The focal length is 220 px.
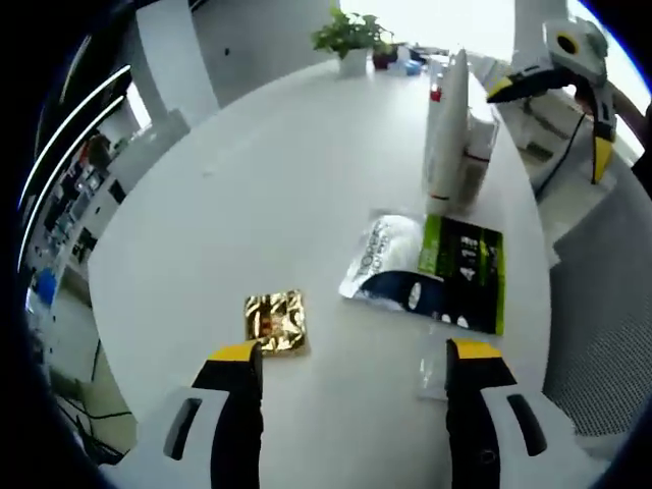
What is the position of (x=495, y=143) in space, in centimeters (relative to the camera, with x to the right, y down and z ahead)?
(29.6, -21.3, 31.3)

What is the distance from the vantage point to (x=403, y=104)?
1.427 feet

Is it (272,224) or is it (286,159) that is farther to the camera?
(286,159)

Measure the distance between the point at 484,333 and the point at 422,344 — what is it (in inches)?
2.36

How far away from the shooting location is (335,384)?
151 mm

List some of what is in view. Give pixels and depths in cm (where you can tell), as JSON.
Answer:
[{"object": "white tube", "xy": [445, 143], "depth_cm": 15.1}, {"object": "green-and-black sachet", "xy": [438, 273], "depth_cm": 19.0}, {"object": "small clear sachet", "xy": [433, 371]}, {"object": "gold foil sachet", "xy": [275, 322], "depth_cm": 18.5}]

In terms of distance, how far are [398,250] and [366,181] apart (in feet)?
0.373

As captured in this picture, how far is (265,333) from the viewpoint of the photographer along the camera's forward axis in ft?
0.591

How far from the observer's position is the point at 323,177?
0.953 feet

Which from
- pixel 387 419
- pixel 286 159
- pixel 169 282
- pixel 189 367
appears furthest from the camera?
pixel 286 159

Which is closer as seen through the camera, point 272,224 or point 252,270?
point 252,270

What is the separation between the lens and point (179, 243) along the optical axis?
266mm

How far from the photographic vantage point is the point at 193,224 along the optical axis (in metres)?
0.284

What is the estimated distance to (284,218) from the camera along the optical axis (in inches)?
10.12

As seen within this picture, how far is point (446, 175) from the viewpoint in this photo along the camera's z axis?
179 mm

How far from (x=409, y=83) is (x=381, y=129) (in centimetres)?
46.1

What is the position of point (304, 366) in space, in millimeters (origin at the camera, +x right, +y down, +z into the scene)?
(-36, 98, 162)

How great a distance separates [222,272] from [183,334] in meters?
0.093
